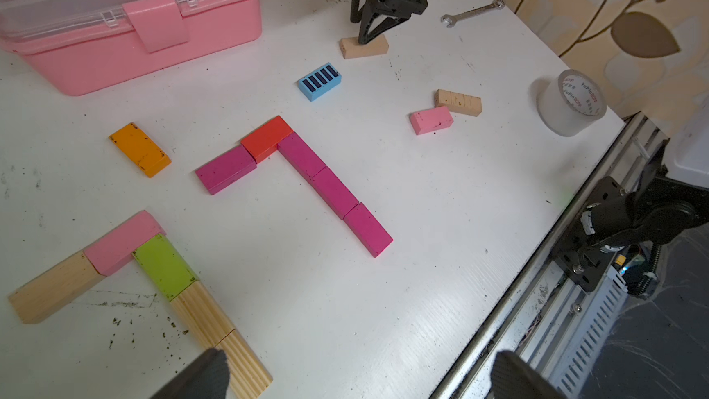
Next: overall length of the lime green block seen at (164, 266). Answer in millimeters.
59 millimeters end to end.

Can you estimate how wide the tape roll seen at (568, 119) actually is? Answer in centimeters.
It measures about 11 centimeters.

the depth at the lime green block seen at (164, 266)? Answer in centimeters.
Somewhere near 27 centimeters.

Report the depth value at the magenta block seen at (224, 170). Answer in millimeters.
That's 312 millimeters.

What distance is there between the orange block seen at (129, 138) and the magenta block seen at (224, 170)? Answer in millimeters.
Somewhere around 104 millimeters.

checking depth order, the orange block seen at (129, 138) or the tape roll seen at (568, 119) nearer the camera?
Closer: the orange block

